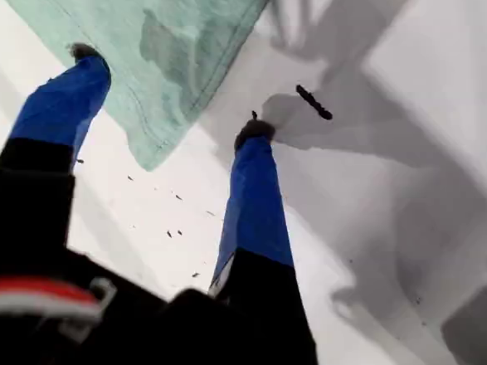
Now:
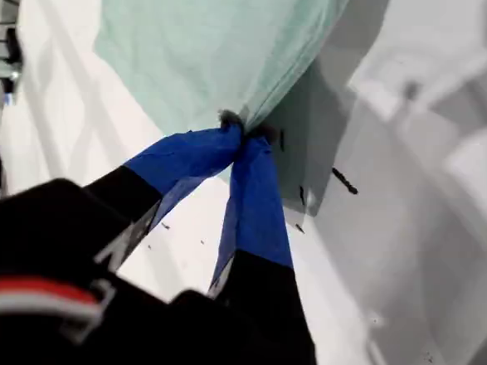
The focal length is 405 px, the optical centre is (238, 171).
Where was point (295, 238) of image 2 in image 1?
hidden
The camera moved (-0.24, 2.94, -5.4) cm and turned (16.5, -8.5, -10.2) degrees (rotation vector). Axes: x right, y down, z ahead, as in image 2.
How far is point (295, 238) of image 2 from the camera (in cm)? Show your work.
Same point in image 1: hidden, so can't triangulate
Estimated depth ≈ 21.3 cm
